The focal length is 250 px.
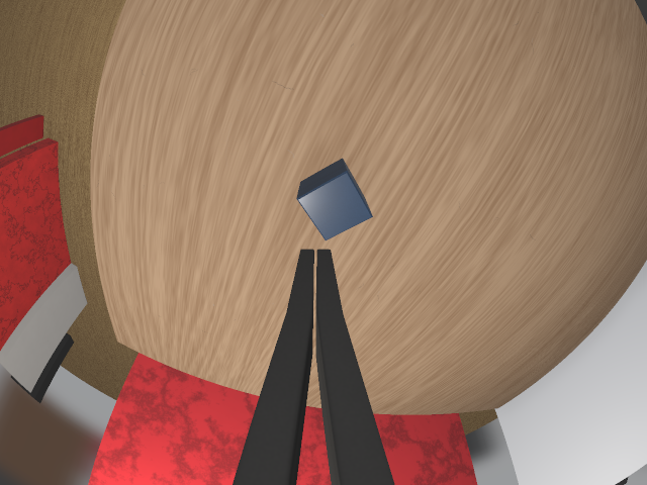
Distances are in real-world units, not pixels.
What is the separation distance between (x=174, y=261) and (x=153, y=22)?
0.20 meters

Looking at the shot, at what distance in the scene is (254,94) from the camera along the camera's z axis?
135 mm

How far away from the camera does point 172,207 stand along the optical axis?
0.17m

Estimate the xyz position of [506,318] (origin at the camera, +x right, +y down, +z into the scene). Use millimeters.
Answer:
(238, 99, 257)

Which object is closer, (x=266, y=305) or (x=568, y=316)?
(x=266, y=305)

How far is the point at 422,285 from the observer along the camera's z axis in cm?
21.9

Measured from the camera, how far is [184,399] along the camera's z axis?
1.301 feet

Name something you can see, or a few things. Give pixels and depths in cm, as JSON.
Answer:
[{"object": "block", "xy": [334, 200], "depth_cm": 14.0}]

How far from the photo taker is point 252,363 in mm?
288

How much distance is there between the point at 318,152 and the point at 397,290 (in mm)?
140

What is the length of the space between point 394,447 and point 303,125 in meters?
0.72

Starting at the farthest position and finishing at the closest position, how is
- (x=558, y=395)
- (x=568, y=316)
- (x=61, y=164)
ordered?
(x=61, y=164)
(x=558, y=395)
(x=568, y=316)

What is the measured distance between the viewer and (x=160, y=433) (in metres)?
0.31

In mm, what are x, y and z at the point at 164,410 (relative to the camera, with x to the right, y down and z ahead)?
(-316, 334, 354)

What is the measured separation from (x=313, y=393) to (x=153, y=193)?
1.109ft

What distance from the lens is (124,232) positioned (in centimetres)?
18.5

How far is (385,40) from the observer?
11.7 cm

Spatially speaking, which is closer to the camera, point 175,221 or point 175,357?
point 175,221
